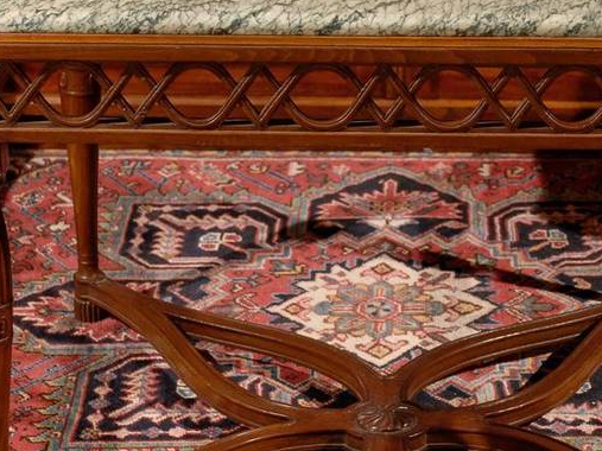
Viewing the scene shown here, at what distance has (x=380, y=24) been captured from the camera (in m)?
2.47

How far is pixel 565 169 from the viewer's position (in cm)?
430

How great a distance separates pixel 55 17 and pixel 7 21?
0.20 ft

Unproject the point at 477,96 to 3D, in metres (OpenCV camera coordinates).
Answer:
(0.41, -0.30, 4.36)

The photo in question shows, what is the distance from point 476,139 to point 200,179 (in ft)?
6.02

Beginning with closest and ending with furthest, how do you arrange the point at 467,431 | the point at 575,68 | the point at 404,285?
the point at 575,68
the point at 467,431
the point at 404,285

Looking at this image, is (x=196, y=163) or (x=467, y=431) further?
(x=196, y=163)

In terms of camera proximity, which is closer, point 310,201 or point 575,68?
point 575,68

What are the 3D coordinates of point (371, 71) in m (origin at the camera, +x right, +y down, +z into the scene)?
(0.10, -0.21, 2.63)

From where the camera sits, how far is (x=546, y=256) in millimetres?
3904

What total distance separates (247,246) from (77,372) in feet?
1.92

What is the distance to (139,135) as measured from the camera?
2.53 metres

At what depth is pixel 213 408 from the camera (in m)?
3.40

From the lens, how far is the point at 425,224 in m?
4.05

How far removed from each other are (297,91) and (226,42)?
2033 millimetres

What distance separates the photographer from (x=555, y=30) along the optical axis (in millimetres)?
2455

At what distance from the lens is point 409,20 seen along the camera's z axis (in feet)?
8.12

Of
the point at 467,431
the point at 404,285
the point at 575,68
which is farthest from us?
the point at 404,285

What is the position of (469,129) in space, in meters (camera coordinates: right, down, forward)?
(0.23, -0.13, 2.53)

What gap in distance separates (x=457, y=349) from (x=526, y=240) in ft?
2.24

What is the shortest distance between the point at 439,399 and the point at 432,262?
0.54 m

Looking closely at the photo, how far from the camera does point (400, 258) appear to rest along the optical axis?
391cm

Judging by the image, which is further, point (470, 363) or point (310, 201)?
point (310, 201)
